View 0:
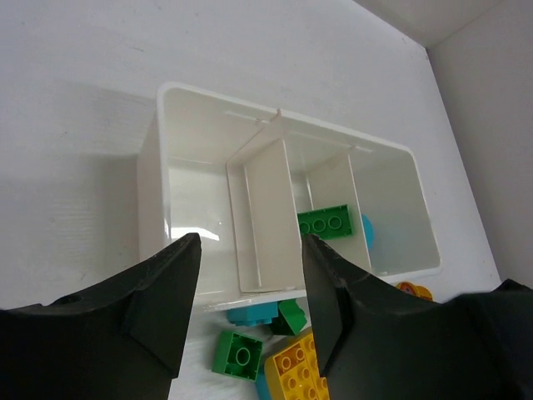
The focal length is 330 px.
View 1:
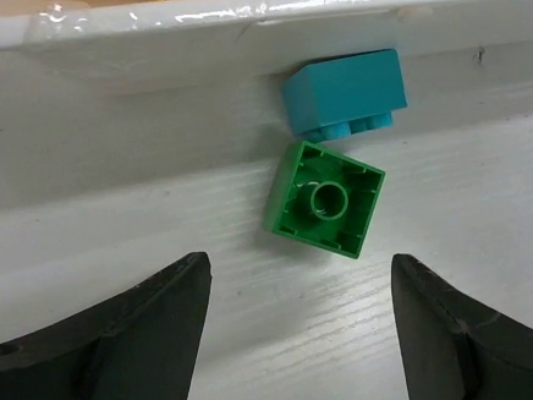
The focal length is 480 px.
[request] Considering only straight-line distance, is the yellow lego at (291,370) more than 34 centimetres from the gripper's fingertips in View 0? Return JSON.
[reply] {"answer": false}
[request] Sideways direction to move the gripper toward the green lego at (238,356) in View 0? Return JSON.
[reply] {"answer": "left"}
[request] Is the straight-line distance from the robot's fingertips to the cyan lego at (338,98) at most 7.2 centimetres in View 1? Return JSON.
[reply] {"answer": true}
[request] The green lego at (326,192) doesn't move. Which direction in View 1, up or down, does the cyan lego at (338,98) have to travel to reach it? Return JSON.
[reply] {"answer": "down"}
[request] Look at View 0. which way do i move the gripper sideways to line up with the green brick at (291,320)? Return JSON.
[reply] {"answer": "right"}
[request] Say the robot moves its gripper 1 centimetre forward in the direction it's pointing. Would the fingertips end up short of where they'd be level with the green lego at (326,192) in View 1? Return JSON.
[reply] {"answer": true}
